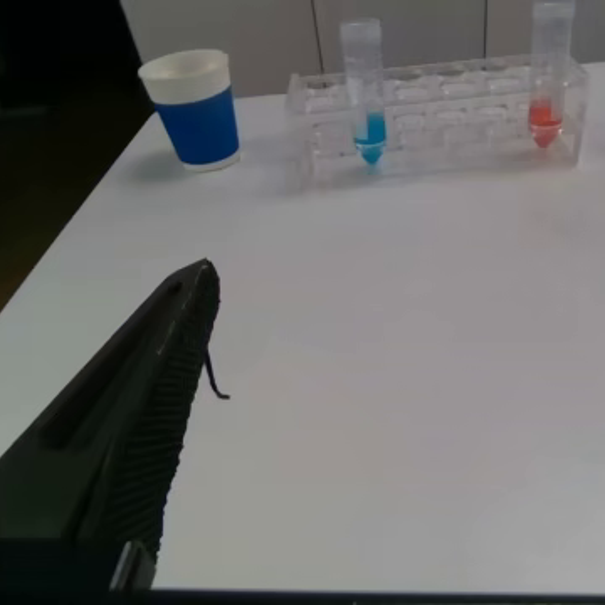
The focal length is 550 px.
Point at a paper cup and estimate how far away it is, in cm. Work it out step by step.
Position in the image: (190, 93)
Endpoints: (181, 53), (196, 170)
Size in the image = sqrt((196 - 181)**2 + (170 - 53)**2) = 118 px
Physical size ~ 10.5 cm
Depth = focal length * physical size / size in the image = 550 * 10.5 / 118 = 48.9 cm
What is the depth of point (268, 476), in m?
0.257
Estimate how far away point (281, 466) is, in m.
0.261
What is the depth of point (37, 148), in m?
2.535
